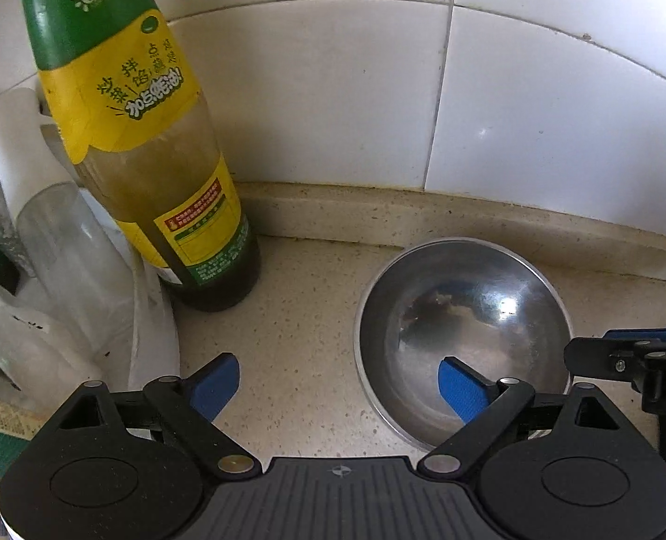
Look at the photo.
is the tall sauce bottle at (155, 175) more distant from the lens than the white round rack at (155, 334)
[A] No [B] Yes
A
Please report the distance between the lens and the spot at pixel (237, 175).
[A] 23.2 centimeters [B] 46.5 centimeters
A
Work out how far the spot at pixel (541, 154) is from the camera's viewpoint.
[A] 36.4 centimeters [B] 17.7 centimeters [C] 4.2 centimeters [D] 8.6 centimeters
B
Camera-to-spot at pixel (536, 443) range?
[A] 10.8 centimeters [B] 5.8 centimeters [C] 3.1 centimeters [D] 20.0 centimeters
B
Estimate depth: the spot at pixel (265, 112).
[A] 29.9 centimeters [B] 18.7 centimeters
B
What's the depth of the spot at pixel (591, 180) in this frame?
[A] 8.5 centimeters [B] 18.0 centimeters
B
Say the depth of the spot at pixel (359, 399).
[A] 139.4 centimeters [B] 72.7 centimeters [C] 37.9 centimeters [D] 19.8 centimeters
D
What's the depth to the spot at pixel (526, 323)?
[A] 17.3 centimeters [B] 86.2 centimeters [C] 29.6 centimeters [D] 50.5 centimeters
A
